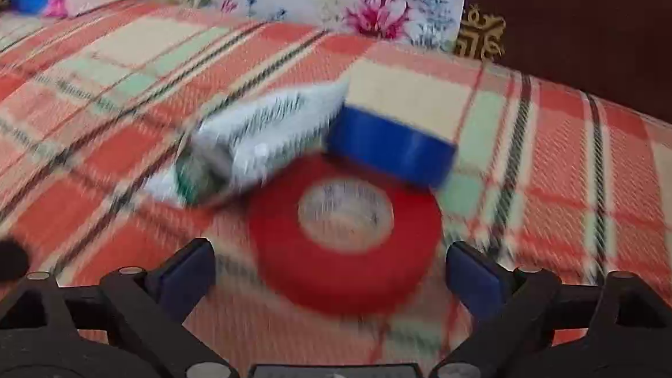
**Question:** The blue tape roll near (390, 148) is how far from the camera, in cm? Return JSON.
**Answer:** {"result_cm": 16.0}

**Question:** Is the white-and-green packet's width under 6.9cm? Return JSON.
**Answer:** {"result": true}

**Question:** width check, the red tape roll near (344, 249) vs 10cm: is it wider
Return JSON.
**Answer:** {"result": false}

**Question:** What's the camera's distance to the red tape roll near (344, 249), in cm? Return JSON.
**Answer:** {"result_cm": 14.4}

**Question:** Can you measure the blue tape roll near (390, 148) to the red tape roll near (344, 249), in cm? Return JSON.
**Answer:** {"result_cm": 4.2}

